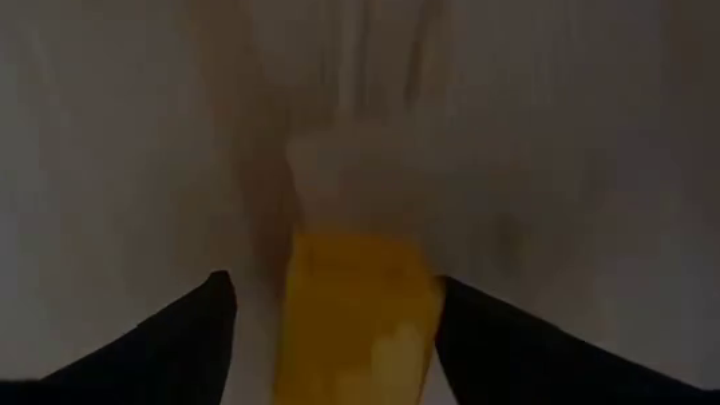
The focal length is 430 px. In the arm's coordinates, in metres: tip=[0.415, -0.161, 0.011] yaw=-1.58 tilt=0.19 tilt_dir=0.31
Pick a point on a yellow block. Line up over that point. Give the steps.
Yellow block: at (423, 310)
Where the gripper would land: (339, 297)
Offset right in the image: about 0.016 m
Offset up in the image: about 0.006 m (measured in the arm's xy plane; from this camera angle, the point appears below the landing spot)
Image right, in the arm's axes = (cos(yaw), sin(yaw)) = (cos(-1.58), sin(-1.58)) = (-0.009, -1.000)
Image up, in the arm's axes = (-sin(yaw), cos(yaw)) = (1.000, -0.009)
Move = offset right * image right + offset up * image up = 0.016 * (-0.009, -1.000) + 0.006 * (1.000, -0.009) = (0.006, -0.016) m
Goal = tip + move = (0.415, -0.161) + (0.006, -0.016) = (0.421, -0.177) m
Length of the move = sqrt(0.006^2 + (-0.016)^2) = 0.017 m
Lined up already (within 0.02 m)? 0.017 < 0.02, so yes
